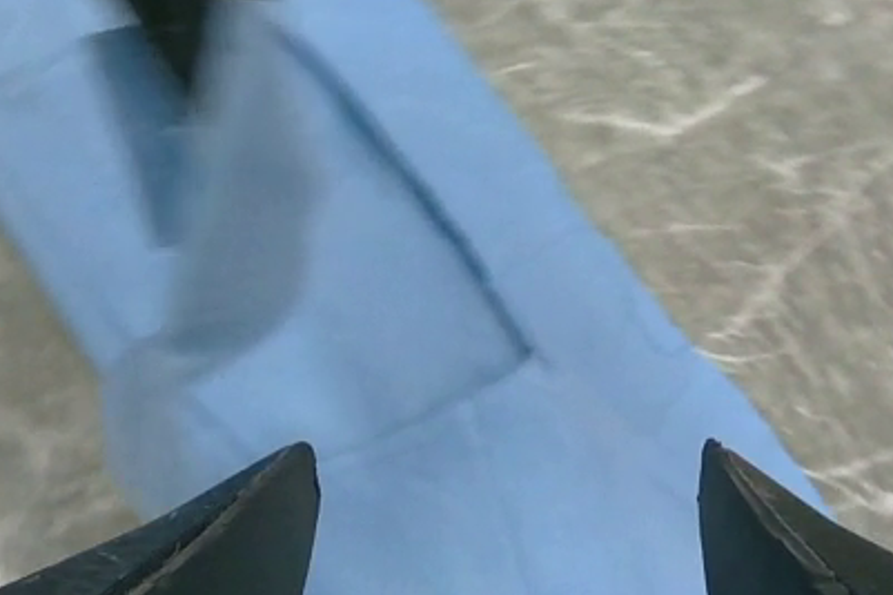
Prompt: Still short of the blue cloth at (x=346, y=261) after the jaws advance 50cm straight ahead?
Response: No

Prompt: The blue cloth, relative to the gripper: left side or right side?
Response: Left

